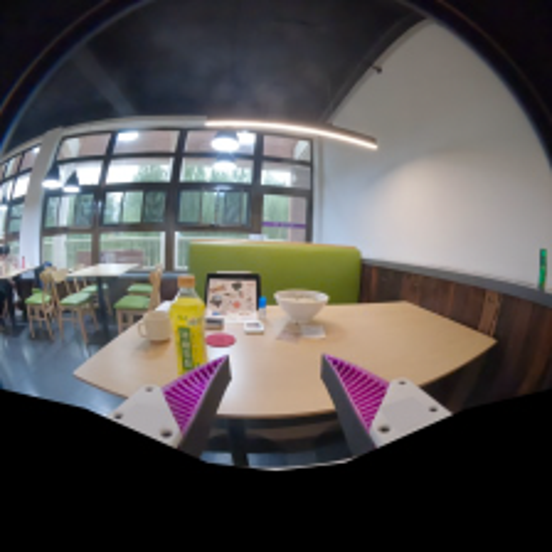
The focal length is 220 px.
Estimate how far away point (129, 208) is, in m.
2.75
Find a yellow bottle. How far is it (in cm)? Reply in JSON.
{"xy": [188, 331], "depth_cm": 36.3}
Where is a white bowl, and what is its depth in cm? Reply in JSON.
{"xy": [301, 309], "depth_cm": 73.6}
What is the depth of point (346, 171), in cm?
226.2
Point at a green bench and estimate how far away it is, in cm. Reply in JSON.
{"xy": [309, 262], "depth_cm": 161.1}
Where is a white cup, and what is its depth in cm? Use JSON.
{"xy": [158, 321], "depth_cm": 52.5}
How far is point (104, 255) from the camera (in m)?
2.71
